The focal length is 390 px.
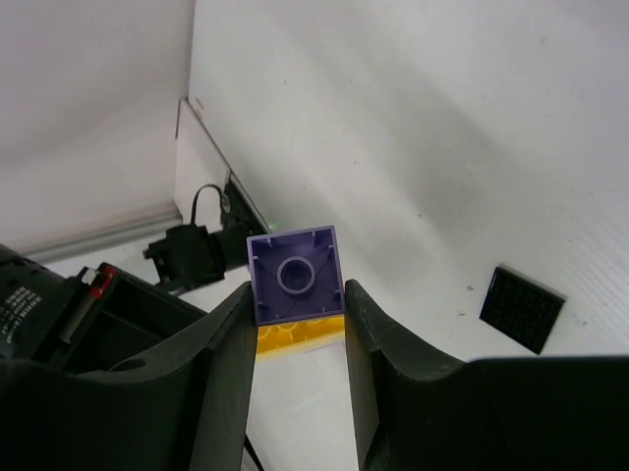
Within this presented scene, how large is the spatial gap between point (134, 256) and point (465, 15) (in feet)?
2.58

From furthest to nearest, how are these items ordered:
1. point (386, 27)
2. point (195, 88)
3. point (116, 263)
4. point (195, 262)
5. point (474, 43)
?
point (116, 263) > point (195, 88) > point (195, 262) > point (386, 27) > point (474, 43)

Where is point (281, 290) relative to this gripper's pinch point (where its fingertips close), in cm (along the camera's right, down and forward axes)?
(-0.8, 0.0, -0.5)

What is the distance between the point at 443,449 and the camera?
0.04 metres

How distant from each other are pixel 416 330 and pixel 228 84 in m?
0.40

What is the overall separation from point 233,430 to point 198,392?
0.03 metres

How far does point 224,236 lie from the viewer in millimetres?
545

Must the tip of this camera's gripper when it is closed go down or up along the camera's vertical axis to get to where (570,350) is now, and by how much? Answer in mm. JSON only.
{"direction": "down", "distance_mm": 55}

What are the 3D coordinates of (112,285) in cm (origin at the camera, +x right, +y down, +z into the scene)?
(-12.0, 2.7, 22.7)

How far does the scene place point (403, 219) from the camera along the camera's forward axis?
1.113ft

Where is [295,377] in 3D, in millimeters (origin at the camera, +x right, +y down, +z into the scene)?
(-34, 222, 619)

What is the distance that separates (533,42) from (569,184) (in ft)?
0.28

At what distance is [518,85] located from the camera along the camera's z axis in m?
0.23

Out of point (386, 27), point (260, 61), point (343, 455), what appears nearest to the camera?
point (386, 27)

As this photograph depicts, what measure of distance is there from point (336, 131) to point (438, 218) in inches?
5.38

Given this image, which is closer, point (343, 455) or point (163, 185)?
point (343, 455)

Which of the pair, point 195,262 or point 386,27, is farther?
point 195,262

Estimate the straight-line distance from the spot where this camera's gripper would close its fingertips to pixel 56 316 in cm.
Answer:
16.0

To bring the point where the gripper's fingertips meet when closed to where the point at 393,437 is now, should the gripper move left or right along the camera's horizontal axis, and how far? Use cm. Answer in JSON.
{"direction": "right", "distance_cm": 1.7}

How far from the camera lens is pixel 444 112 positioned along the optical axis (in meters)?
0.28

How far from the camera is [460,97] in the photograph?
0.27 meters

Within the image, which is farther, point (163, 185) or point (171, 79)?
point (163, 185)

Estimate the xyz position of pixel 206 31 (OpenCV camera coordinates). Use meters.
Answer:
(-0.154, -0.290, 0.540)

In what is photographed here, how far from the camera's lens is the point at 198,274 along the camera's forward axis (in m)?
0.50

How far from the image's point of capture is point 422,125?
0.973 ft

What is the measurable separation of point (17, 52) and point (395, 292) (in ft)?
1.82

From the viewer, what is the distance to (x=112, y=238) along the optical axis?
2.699 feet
